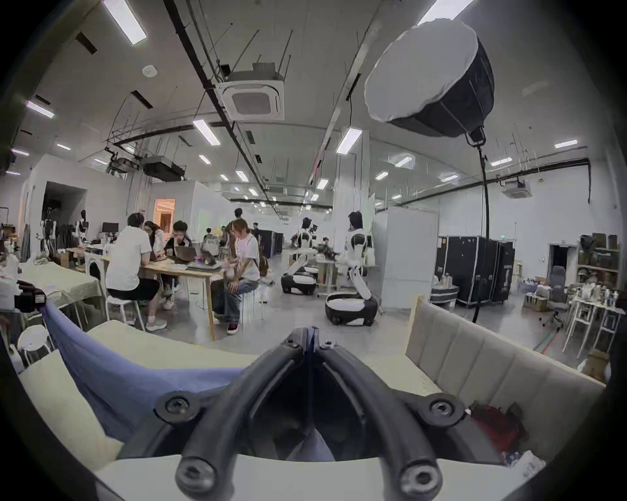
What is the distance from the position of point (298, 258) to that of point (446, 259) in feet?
10.964

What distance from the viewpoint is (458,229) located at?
5391 millimetres

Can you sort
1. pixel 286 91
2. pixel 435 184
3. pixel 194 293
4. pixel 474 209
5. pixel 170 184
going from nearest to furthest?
pixel 194 293 < pixel 286 91 < pixel 474 209 < pixel 170 184 < pixel 435 184

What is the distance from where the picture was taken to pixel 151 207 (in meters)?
5.395

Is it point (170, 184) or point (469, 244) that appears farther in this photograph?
point (170, 184)

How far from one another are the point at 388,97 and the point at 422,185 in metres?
8.220

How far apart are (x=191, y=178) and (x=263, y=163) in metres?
3.280

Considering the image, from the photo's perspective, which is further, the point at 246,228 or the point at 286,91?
the point at 286,91

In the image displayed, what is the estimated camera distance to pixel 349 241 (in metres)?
2.412

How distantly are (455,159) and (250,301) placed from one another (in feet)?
26.895

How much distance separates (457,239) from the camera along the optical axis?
3.269 m

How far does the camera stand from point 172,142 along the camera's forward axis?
192.57 inches

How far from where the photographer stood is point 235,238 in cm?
216.7

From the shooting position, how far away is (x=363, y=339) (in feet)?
6.487

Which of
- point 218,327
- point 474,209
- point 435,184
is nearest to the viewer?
point 218,327

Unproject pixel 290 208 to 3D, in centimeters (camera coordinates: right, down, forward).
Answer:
(-104.0, -189.5, 817.4)

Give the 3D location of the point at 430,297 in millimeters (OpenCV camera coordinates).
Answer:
(2140, 857, 2914)

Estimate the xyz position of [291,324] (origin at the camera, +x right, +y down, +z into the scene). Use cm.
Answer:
(-28.6, 96.6, 230.3)

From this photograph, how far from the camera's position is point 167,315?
6.081 ft

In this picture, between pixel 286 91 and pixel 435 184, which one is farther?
pixel 435 184

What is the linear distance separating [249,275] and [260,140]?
20.615 ft

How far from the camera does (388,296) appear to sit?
2857 mm

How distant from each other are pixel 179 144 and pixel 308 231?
21.522 ft
